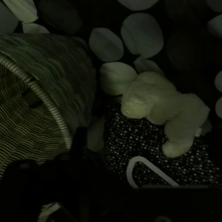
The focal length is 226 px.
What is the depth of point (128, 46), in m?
0.426
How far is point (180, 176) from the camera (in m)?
0.506
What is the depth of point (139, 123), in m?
0.492
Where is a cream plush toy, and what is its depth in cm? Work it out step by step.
Position in the image: (164, 107)
Edges: (134, 80), (194, 137)
Size in the image = sqrt((194 - 134)**2 + (137 - 80)**2) = 83 px
True size ~ 15.4 cm
Distance from the camera = focal length * true size / size in the image = 226 * 15.4 / 83 = 41.9 cm
